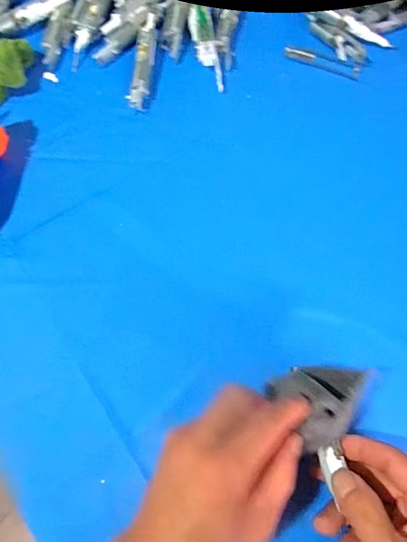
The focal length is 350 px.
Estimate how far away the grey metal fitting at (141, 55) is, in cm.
40.7
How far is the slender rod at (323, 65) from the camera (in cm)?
42.7
